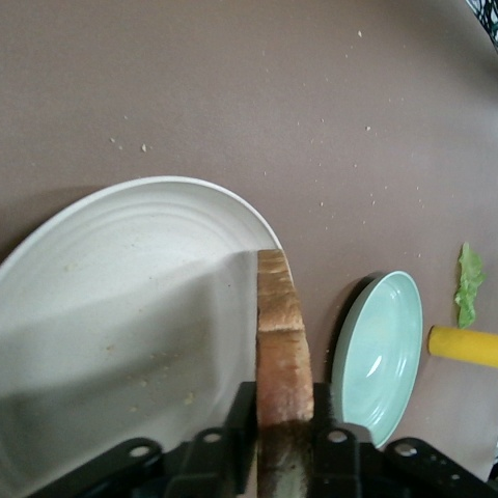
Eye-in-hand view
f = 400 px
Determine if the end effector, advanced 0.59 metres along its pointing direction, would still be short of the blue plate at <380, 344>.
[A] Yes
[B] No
[B]
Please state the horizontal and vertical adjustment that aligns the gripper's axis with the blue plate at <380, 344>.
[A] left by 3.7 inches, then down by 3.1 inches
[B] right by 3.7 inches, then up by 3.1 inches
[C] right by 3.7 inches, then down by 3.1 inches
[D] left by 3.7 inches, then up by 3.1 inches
[C]
